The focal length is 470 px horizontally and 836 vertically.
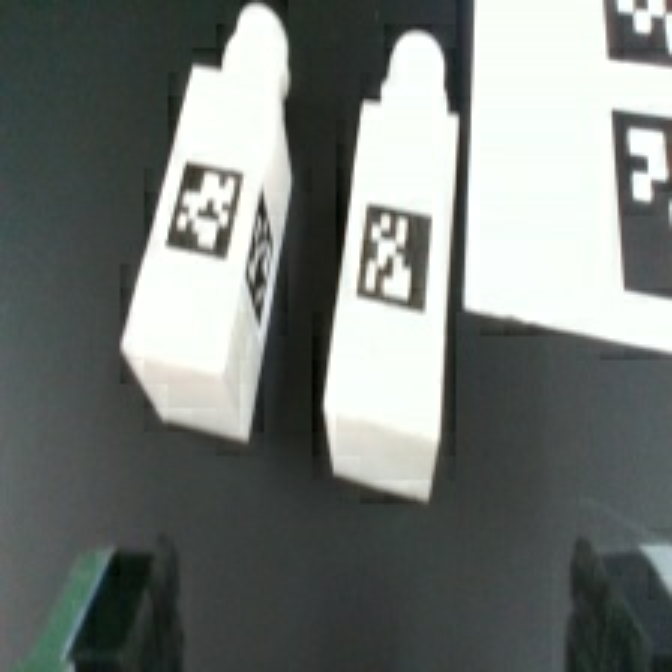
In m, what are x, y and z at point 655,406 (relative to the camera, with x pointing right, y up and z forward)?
(0.099, -0.013, 0.150)

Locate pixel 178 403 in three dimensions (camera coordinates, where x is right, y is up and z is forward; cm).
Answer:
(-5.0, -1.3, 14.6)

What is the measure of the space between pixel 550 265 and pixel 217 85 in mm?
119

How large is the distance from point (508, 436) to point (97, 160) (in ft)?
0.555

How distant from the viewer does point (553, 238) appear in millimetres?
169

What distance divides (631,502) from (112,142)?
20.3 centimetres

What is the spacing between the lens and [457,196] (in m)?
0.177

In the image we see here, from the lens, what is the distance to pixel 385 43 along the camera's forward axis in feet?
0.662

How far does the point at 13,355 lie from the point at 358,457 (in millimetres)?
129

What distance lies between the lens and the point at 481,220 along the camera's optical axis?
0.568 ft

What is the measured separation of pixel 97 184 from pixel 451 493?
5.99 inches

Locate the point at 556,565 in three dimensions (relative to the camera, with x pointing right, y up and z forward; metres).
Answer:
(0.063, -0.039, 0.139)

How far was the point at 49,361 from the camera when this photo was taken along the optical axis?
0.557 ft

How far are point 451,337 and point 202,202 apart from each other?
0.279 feet

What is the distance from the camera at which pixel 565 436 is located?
0.149 metres

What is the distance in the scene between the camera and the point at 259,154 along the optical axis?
0.150 meters

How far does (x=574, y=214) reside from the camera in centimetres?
17.1

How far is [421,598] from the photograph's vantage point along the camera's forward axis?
13.9 centimetres

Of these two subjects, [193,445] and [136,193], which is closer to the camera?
[193,445]

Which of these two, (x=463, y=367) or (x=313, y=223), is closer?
(x=463, y=367)

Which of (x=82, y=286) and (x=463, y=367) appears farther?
(x=82, y=286)
